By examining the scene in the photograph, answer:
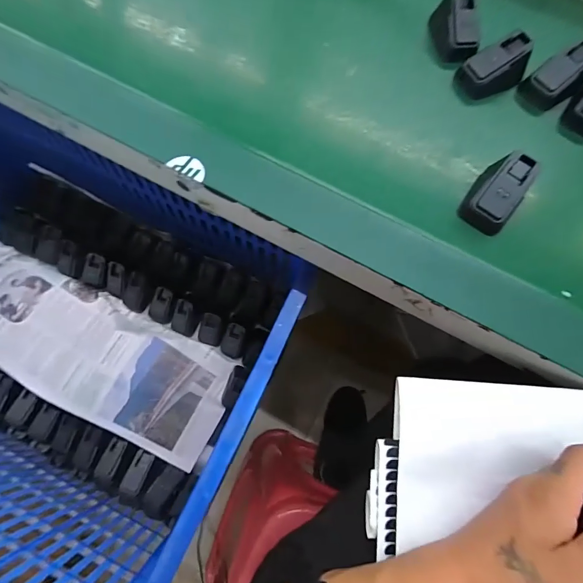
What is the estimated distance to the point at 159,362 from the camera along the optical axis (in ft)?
1.908

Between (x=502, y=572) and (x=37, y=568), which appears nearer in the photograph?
(x=502, y=572)

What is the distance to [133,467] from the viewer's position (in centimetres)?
57.6

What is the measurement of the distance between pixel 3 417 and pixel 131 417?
0.213 metres

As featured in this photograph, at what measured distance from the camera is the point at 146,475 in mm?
571

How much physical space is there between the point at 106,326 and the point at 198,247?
194 millimetres

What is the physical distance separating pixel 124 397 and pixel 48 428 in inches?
5.66

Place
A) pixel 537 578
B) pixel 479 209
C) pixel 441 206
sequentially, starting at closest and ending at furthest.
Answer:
1. pixel 537 578
2. pixel 479 209
3. pixel 441 206

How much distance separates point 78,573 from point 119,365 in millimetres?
263

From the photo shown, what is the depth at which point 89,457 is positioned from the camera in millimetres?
578

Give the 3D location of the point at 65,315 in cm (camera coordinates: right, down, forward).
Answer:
(-36.7, 3.9, 58.9)

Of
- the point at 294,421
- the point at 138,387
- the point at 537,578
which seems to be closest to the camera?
the point at 537,578

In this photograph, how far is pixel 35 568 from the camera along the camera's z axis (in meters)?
0.372

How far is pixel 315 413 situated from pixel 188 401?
20.61 inches

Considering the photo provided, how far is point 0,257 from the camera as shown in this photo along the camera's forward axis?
62.0cm

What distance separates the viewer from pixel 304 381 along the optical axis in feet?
3.393

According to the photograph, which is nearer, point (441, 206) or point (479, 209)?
point (479, 209)

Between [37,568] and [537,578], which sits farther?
[37,568]

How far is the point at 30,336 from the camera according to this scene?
0.579 meters

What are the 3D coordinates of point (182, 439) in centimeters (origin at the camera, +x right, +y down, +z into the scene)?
(-17.5, 23.7, 58.4)

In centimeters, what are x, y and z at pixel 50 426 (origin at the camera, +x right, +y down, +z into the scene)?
(-38.9, 21.8, 58.7)

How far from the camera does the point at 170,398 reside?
578 millimetres

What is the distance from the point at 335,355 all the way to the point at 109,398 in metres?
0.623
